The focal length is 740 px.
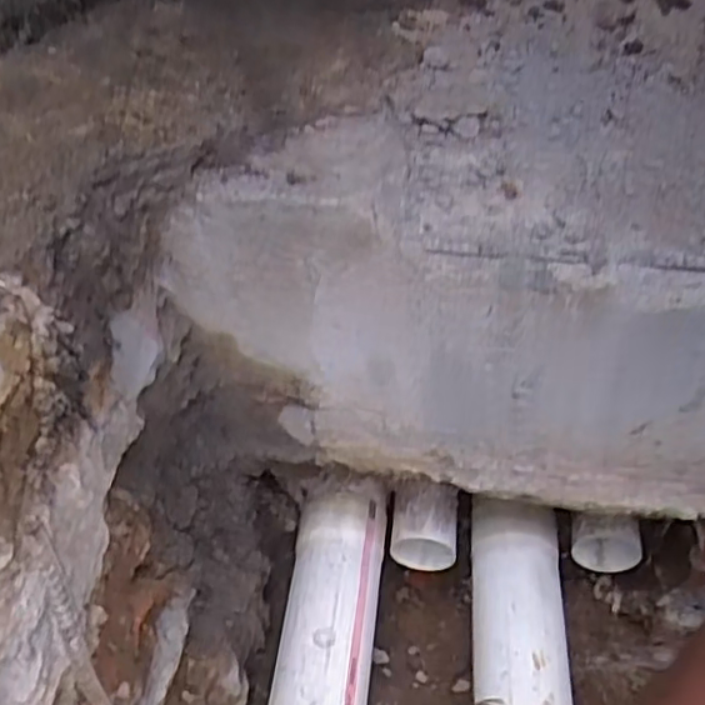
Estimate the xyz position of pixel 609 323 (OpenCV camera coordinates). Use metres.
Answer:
(0.248, -0.028, 0.714)

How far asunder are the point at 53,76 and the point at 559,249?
20.58 inches

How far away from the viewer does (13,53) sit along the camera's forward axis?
2.552 ft

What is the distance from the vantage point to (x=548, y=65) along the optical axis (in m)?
0.856

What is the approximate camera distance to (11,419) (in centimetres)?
50.8

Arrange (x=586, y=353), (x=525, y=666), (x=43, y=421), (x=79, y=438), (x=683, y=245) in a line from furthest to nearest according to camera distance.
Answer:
(x=525, y=666) → (x=586, y=353) → (x=683, y=245) → (x=79, y=438) → (x=43, y=421)

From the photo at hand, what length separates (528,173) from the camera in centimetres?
72.8

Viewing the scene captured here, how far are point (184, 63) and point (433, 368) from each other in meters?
0.416

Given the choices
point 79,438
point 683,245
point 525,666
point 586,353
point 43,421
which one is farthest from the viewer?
point 525,666

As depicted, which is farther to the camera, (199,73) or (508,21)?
(508,21)

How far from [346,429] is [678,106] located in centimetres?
50.2

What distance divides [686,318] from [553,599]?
0.417 metres

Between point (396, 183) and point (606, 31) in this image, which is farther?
point (606, 31)

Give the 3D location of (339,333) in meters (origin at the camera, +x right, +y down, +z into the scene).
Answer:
(-0.014, -0.020, 0.773)

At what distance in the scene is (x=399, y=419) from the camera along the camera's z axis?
846 millimetres

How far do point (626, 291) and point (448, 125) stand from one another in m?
0.241

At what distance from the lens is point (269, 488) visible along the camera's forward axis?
1118 millimetres

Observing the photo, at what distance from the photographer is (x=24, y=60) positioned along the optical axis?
76.3 cm

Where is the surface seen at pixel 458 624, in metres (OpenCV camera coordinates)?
(0.157, 0.404, 1.100)

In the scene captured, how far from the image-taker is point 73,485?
571mm

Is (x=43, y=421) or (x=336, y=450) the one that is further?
(x=336, y=450)

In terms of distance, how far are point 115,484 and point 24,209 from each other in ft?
0.859

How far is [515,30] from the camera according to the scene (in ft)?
2.879
